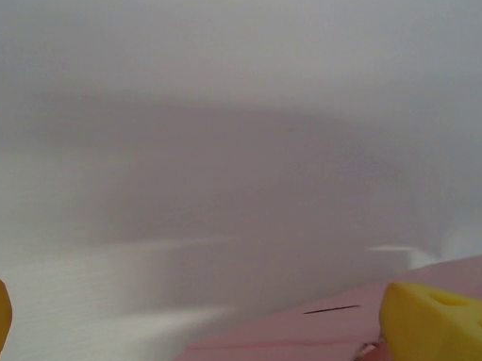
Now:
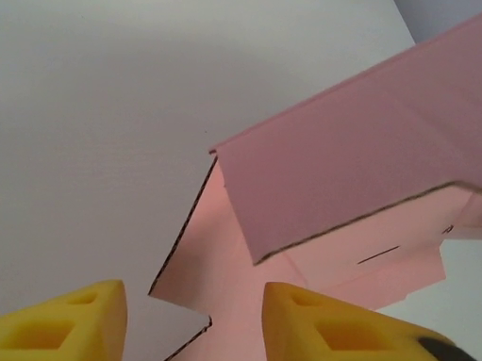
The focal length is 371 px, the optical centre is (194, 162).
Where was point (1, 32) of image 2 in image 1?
[97, 24]
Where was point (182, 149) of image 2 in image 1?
[259, 149]
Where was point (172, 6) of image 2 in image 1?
out of view
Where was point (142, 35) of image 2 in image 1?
[235, 21]
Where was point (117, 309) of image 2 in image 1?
on the gripper
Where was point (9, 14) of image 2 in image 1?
[105, 4]
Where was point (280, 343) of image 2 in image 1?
on the gripper
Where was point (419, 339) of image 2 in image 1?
on the gripper
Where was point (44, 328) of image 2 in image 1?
on the gripper
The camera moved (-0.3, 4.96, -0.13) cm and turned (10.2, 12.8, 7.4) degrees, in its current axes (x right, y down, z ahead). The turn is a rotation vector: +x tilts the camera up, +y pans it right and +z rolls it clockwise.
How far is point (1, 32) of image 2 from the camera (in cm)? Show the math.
In image 1: (97, 24)
Lens distortion: small
Without the rotation = (97, 24) rotated by (-10.2, -12.8, -7.4) degrees = (-6, 106)
Disparity in y = 106 − 32 = 74 px
Pixels from centre = 106 − 162 = -56 px
Depth = (focal length × move down − pixels from centre × move ahead) / disparity = (371 × 4.96 − (-56) × (-0.13)) / 74 = (1840.16 − 7.28) / 74 = 1832.88 / 74 = 24.8 cm
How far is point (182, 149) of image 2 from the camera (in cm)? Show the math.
In image 1: (259, 149)
Lens distortion: small
Without the rotation = (259, 149) rotated by (-10.2, -12.8, -7.4) degrees = (178, 212)
Disparity in y = 212 − 149 = 63 px
Pixels from centre = 212 − 162 = 50 px
Depth = (focal length × move down − pixels from centre × move ahead) / disparity = (371 × 4.96 − 50 × (-0.13)) / 63 = (1840.16 − (-6.5)) / 63 = 1846.66 / 63 = 29.3 cm
